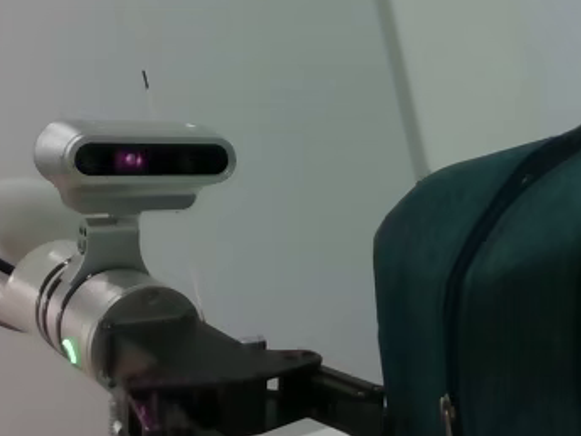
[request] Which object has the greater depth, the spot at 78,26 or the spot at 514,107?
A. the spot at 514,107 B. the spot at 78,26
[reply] B
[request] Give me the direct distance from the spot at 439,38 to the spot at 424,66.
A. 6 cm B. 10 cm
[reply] A
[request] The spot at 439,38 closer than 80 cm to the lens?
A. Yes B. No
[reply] B
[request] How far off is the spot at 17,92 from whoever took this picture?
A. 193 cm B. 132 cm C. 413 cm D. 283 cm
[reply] B
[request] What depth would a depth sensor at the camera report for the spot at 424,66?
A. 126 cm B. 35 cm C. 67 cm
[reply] A
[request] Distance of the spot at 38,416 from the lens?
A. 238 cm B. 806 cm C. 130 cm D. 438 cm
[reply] C
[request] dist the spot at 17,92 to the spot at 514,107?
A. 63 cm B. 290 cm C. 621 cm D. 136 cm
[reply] A
